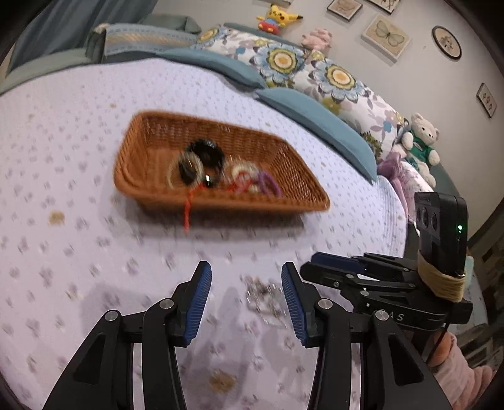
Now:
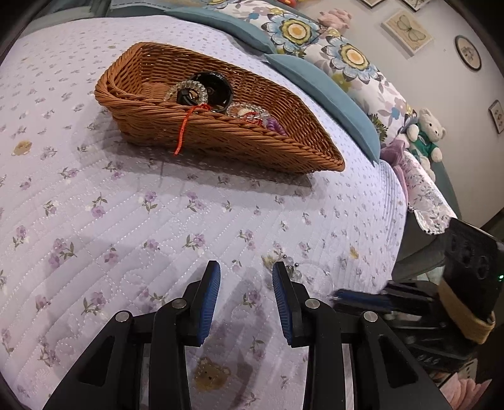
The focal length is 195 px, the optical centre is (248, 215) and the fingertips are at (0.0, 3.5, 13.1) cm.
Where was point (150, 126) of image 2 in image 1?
[161, 204]
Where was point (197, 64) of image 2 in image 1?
[192, 128]
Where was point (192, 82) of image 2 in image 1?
[189, 155]
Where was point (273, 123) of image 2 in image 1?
[263, 177]
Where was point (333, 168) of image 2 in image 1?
[321, 210]
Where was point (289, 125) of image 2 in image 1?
[280, 171]
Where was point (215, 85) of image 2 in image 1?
[210, 151]
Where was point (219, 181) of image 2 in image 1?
[221, 237]
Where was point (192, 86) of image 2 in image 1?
[190, 160]
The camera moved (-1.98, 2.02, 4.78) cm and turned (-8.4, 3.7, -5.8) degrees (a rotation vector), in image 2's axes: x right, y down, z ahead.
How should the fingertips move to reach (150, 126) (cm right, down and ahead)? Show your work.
Same point in image 1: (161, 204)
Lens distortion: too large to triangulate
Depth ~ 12.1 cm
Right of the camera ~ -7.3 cm
Down from the camera ~ -6.6 cm
Offset = (right, down, depth) - fingertips = (-7.3, -6.6, 12.1) - (0.0, 3.5, 13.1) = (-7.3, -10.1, -1.0) cm
Is that point where the fingertips would close? no
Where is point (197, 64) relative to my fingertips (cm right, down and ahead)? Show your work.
Same point in image 1: (192, 128)
Lens distortion: too large to triangulate
Depth ~ 20.6 cm
Right of the camera ~ -7.1 cm
Down from the camera ~ -21.3 cm
Offset = (right, down, depth) - fingertips = (-7.1, -21.3, 20.6) - (0.0, 3.5, 13.1) = (-7.1, -24.8, 7.5) cm
Is that point where the fingertips would close? no
